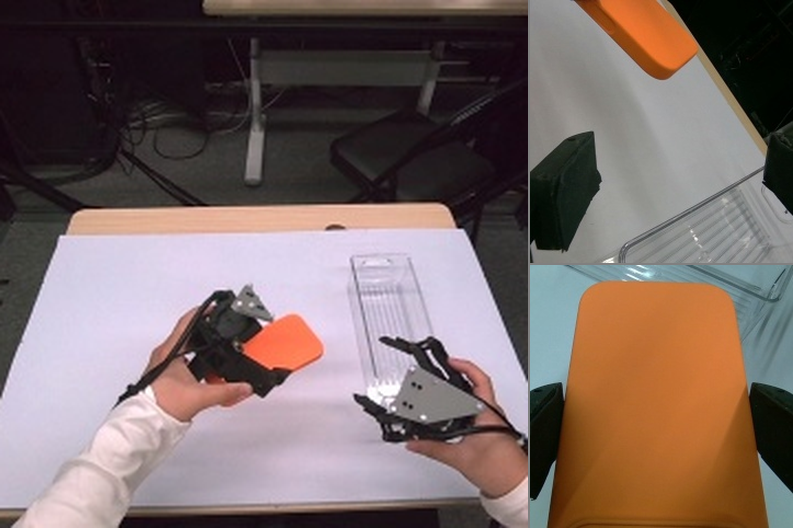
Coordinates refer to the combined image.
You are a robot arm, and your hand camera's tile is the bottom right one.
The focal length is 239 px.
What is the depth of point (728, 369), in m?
0.09
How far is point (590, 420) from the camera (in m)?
0.08
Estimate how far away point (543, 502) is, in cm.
20.7
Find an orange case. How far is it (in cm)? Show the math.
Location: (655, 407)
Endpoints: (565, 404), (748, 404)
Apparent size = 748 - 565 = 183 px
Actual size ≈ 6.7 cm
Distance = focal length × actual size / apparent size = 239 × 6.7 / 183 = 8.8 cm
